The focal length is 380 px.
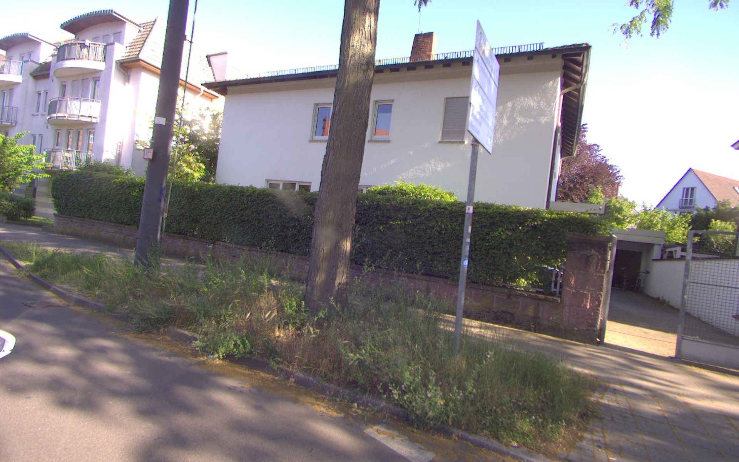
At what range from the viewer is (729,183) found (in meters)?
49.9

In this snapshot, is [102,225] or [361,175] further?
[102,225]

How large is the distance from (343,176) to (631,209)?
30363 mm

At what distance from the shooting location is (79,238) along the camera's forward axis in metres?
13.5

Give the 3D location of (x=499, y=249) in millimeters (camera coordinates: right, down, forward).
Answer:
(2365, 142, 7007)

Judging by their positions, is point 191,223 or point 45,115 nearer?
point 191,223

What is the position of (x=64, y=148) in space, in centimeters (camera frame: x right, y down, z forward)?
(-1796, -525, 2221)

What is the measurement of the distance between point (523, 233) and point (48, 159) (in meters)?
25.4

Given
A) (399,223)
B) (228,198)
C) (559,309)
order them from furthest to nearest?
(228,198)
(399,223)
(559,309)

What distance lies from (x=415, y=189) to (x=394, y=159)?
2.71 metres

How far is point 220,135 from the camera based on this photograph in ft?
66.0

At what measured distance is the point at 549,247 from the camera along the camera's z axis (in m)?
6.71

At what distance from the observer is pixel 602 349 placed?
6150 millimetres

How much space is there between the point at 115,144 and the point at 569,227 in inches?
908

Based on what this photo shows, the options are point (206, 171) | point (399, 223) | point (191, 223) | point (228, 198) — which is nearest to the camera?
point (399, 223)

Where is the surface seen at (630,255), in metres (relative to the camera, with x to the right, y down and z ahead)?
(13.77, 0.69, 20.14)

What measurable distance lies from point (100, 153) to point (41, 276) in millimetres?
16812

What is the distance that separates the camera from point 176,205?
11.1 metres

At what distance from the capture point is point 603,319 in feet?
21.9

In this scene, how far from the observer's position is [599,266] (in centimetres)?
634

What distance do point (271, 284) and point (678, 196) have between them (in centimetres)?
6167

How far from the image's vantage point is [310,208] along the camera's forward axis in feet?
29.3

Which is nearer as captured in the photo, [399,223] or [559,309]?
[559,309]
